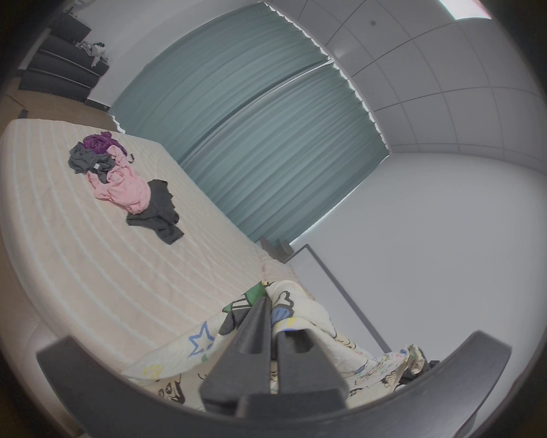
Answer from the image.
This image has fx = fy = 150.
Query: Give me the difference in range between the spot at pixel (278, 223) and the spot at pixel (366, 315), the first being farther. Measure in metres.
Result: 1.25
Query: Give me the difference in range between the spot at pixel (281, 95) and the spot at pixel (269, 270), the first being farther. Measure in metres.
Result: 0.22
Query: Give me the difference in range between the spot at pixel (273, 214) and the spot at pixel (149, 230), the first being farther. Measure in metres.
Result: 1.43
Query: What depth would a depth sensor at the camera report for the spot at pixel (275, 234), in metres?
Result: 2.06
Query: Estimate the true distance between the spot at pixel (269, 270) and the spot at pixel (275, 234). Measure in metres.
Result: 0.85
